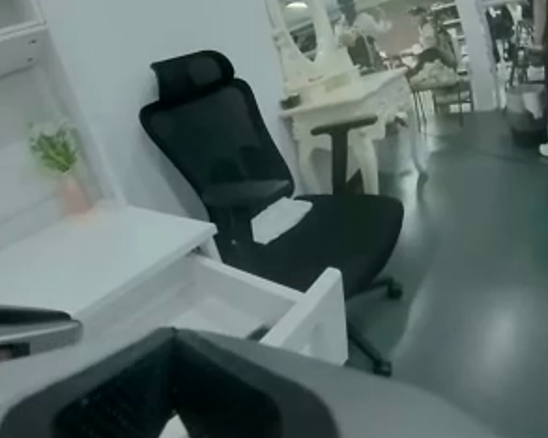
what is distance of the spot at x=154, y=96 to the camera Around 887 mm.
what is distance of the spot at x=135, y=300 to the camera Around 426 mm.
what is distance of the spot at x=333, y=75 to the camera Around 1682 mm.
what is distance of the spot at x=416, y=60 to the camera Around 2964 mm.
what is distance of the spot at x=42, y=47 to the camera Around 493 mm.
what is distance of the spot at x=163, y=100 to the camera Around 847 mm.
